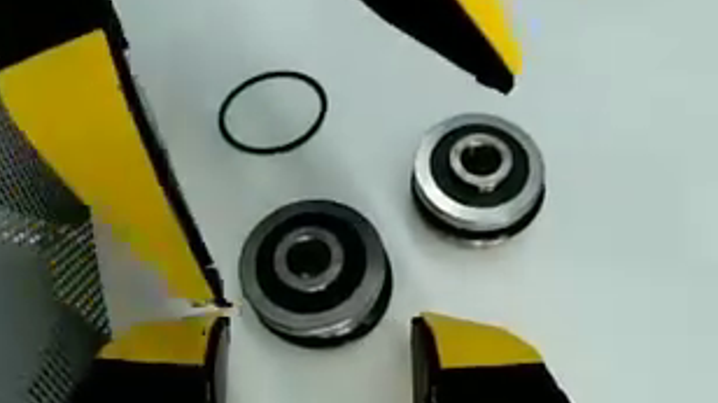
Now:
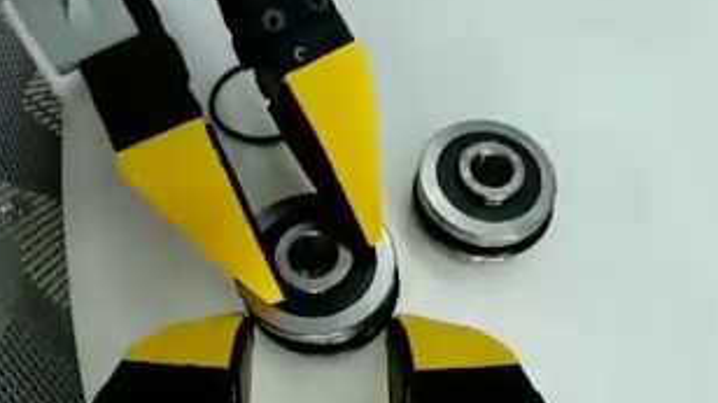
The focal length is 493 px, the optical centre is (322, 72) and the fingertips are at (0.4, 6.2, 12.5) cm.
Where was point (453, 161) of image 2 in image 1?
[444, 155]
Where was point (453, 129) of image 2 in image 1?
[443, 125]
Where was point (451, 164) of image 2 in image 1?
[442, 158]
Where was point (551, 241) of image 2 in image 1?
[543, 221]
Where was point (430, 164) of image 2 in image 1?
[423, 159]
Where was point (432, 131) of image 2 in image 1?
[424, 129]
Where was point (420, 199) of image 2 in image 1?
[417, 193]
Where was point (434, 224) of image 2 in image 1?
[432, 215]
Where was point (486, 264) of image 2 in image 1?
[482, 248]
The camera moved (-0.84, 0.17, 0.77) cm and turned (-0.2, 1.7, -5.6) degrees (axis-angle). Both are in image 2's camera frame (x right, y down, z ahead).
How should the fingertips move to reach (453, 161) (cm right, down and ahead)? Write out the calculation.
Match in image 1: (444, 155)
Lens distortion: small
With the camera's turn undone = (444, 155) rotated by (0.2, -1.7, 5.6) degrees = (420, 163)
Disparity in x = 420 − 453 = -33 px
Pixels from centre = 420 − 322 = 98 px
Depth = (focal length × move right − pixels from centre × move ahead) ÷ disparity = (493 × (-0.84) − 98 × 0.77) ÷ (-33) = (-414.12 − 75.46) ÷ (-33) = -489.58 ÷ (-33) = 14.8 cm
Right of the camera ≈ 4.1 cm
Down from the camera ≈ 2.8 cm
Offset = (right, down, depth) − fingertips = (4.1, 2.8, 14.8) − (0.4, 6.2, 12.5) = (3.7, -3.4, 2.3) cm
Between the fingers? no
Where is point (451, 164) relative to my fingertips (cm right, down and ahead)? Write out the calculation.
Match in image 1: (442, 158)
Lens distortion: small
With the camera's turn undone = (442, 158) rotated by (0.2, -1.7, 5.6) degrees = (418, 166)
Disparity in x = 418 − 451 = -33 px
Pixels from centre = 418 − 322 = 96 px
Depth = (focal length × move right − pixels from centre × move ahead) ÷ disparity = (493 × (-0.84) − 96 × 0.77) ÷ (-33) = (-414.12 − 73.92) ÷ (-33) = -488.04 ÷ (-33) = 14.8 cm
Right of the camera ≈ 4.0 cm
Down from the camera ≈ 2.9 cm
Offset = (right, down, depth) − fingertips = (4.0, 2.9, 14.8) − (0.4, 6.2, 12.5) = (3.6, -3.3, 2.3) cm
Between the fingers? no
